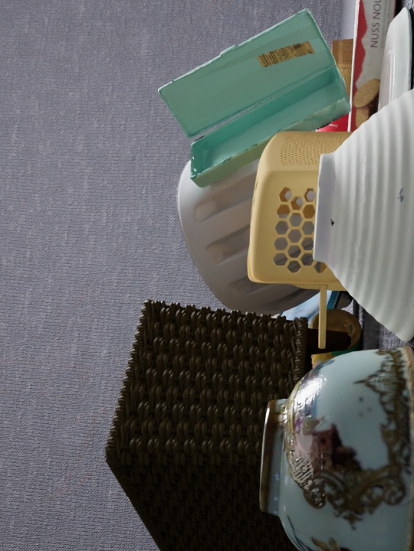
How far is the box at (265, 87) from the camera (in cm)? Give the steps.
Edges: (185, 133), (333, 57)
Real size ≈ 17.3 cm
Size in the image = √((333 - 185)² + (133 - 57)²) = 166 px
Focal length ≈ 700 px
Depth = focal length × real size / size in the image = 700 × 17.3 / 166 = 73.0 cm
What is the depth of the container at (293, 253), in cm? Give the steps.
Edges: (327, 131), (319, 347)
Real size ≈ 20.5 cm
Size in the image = √((327 - 319)² + (347 - 131)²) = 216 px
Depth = focal length × real size / size in the image = 700 × 20.5 / 216 = 66.4 cm
